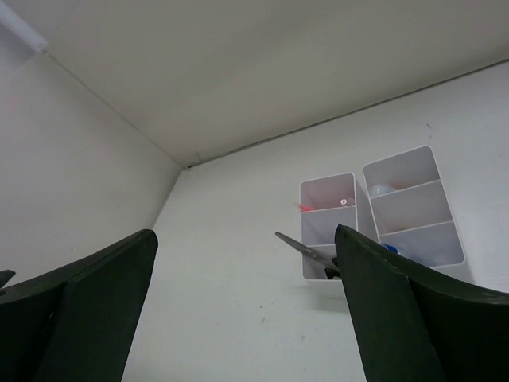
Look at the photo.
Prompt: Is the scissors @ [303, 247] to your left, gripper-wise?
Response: no

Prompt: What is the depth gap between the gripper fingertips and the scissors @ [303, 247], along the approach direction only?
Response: 16.9 centimetres

